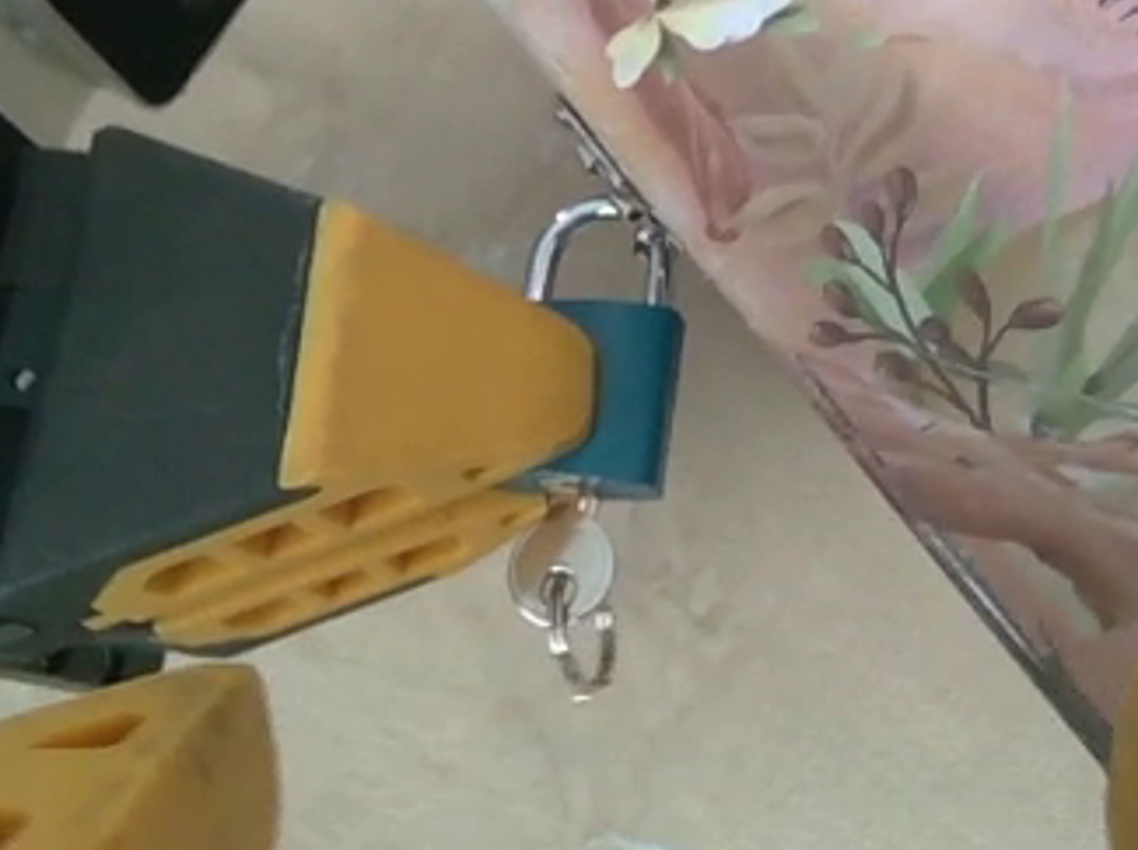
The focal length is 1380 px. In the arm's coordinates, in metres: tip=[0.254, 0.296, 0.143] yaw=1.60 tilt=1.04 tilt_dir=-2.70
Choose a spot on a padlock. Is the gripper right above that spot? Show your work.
Padlock: at (635, 337)
Going straight down, the gripper lands at: (953, 768)
Gap right in the picture ≈ -0.045 m
Gap up in the picture ≈ 0.055 m
Picture right, in the arm's axes = (cos(yaw), sin(yaw)) = (cos(1.60), sin(1.60)) = (-0.029, 1.000)
Picture up, in the arm's axes = (-sin(yaw), cos(yaw)) = (-1.000, -0.029)
Move = gap right × picture right + gap up × picture up = -0.045 × (-0.029, 1.000) + 0.055 × (-1.000, -0.029) = (-0.054, -0.047) m
New position = tip + move = (0.254, 0.296) + (-0.054, -0.047) = (0.200, 0.249) m
Length of the move = √((-0.054)² + (-0.047)²) = 0.072 m
Lined up (within 0.02 m)? 0.072 ≥ 0.02, so no
